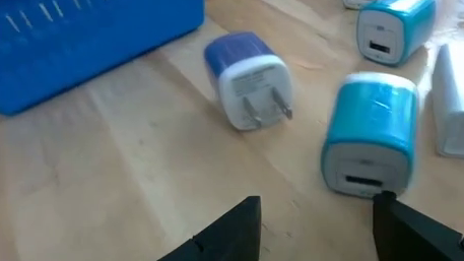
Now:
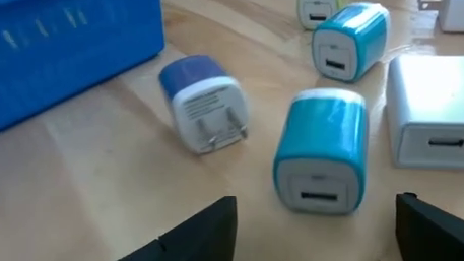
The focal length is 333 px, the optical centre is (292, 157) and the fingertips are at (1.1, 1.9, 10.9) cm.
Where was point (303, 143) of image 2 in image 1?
[353, 128]
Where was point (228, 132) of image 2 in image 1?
[273, 111]
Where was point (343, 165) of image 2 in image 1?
[393, 152]
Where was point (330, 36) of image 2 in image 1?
[377, 17]
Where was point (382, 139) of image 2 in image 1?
[426, 126]
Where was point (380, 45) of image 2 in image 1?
[427, 28]
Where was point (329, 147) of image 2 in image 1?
[379, 134]
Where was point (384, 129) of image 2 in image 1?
[428, 116]
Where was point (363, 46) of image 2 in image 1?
[411, 29]
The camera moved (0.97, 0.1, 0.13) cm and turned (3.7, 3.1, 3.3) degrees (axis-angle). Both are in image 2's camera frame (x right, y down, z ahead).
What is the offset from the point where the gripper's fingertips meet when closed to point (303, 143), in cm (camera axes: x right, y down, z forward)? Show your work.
Same point in image 1: (353, 128)
Lens distortion: small
Without the rotation = (353, 128) rotated by (-3.7, -3.1, -3.3) degrees = (333, 147)
Parallax in x = 333 − 303 = 30 px
Pixels from centre = 333 − 292 = 41 px
Depth = (focal length × move right − pixels from centre × move ahead) ÷ parallax = (333 × 0.97 − 41 × 0.13) ÷ 30 = (323.01 − 5.33) ÷ 30 = 317.68 ÷ 30 = 10.6 cm
Right of the camera = (x − centre x) × depth ÷ focal length = (303 − 292) × 10.6 ÷ 333 = 0.4 cm
Down from the camera = (y − centre y) × depth ÷ focal length = (143 − 157) × 10.6 ÷ 333 = -0.4 cm
From the fingertips = (right, down, depth) − fingertips = (0.4, -0.4, 10.6) − (1.1, 1.9, 10.9) = (-0.7, -2.3, -0.3) cm
If I closed now, would that point be between the fingertips? no
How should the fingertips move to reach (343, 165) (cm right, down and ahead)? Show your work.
Same point in image 1: (393, 152)
Lens distortion: small
Without the rotation = (393, 152) rotated by (-3.7, -3.1, -3.3) degrees = (374, 168)
Parallax in x = 374 − 343 = 31 px
Pixels from centre = 374 − 292 = 82 px
Depth = (focal length × move right − pixels from centre × move ahead) ÷ parallax = (333 × 0.97 − 82 × 0.13) ÷ 31 = (323.01 − 10.66) ÷ 31 = 312.35 ÷ 31 = 10.1 cm
Right of the camera = (x − centre x) × depth ÷ focal length = (343 − 292) × 10.1 ÷ 333 = 1.5 cm
Down from the camera = (y − centre y) × depth ÷ focal length = (165 − 157) × 10.1 ÷ 333 = 0.2 cm
From the fingertips = (right, down, depth) − fingertips = (1.5, 0.2, 10.1) − (1.1, 1.9, 10.9) = (0.4, -1.7, -0.8) cm
If I closed now, would that point be between the fingertips? maybe
